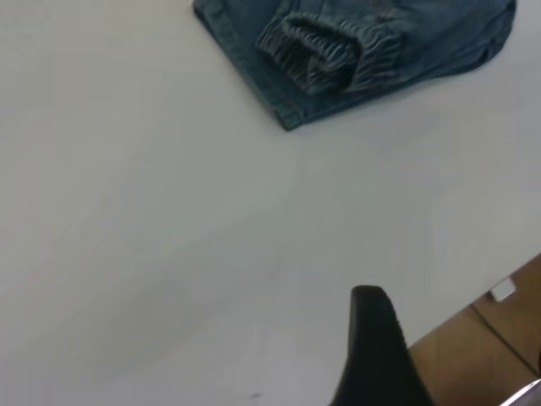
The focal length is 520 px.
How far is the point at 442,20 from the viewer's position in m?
0.462

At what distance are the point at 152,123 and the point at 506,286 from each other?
356 millimetres

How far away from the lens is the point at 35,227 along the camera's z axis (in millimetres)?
457

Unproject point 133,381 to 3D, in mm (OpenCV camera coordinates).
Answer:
(-110, 135, 405)

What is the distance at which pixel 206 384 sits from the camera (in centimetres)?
40.6

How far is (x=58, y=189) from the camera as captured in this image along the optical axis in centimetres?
47.3

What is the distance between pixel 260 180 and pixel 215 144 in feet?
0.193

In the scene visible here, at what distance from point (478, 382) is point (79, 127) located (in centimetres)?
42.4

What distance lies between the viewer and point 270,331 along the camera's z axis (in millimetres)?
424

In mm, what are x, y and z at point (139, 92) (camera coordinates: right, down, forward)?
(-136, -116, 520)

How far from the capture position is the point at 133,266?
0.445 metres

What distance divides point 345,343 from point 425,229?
0.127 m

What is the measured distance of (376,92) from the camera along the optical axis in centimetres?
50.3

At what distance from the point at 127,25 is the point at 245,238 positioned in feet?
0.901

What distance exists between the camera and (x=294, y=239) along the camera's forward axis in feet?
1.501

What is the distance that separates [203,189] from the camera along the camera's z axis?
477 mm

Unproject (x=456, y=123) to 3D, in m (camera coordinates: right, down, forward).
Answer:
(0.176, -0.084, 0.512)

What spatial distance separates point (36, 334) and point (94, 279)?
0.196ft

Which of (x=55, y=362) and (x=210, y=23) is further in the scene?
(x=210, y=23)
